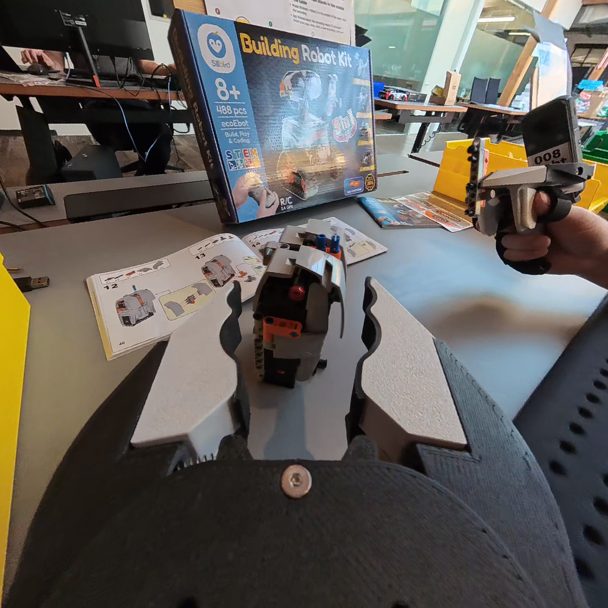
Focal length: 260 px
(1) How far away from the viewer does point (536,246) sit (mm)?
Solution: 289mm.
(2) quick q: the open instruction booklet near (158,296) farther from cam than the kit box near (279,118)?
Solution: Nope.
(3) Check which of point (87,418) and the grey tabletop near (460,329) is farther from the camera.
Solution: The grey tabletop near (460,329) is further away.
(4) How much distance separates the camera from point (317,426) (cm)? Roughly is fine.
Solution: 19cm or so.
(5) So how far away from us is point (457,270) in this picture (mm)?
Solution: Looks like 368mm.
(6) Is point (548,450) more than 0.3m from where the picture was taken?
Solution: Nope.
